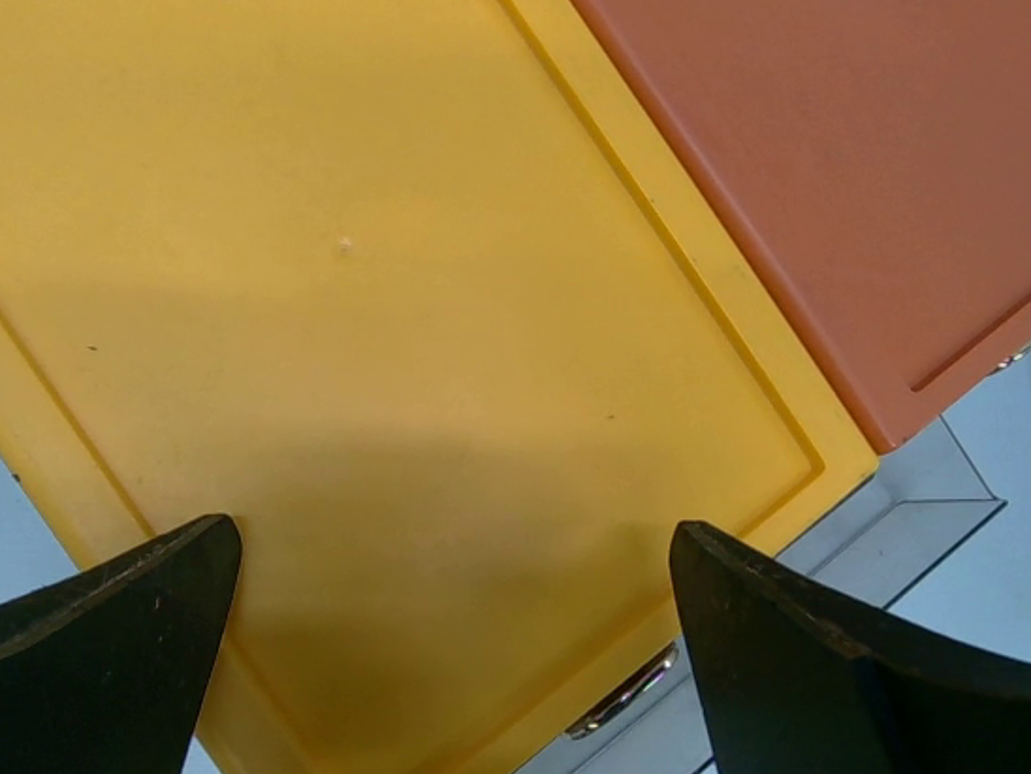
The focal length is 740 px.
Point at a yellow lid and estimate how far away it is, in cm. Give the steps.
Position in the image: (348, 268)
Opposite edges: (38, 502), (627, 90)
Size in the image = √((627 - 38)² + (502 - 90)²) = 719 px
True size ≈ 16.1 cm
Distance from the camera = focal length × true size / size in the image = 740 × 16.1 / 719 = 16.6 cm
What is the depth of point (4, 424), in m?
0.144
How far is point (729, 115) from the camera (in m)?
0.184
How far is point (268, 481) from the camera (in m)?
0.154
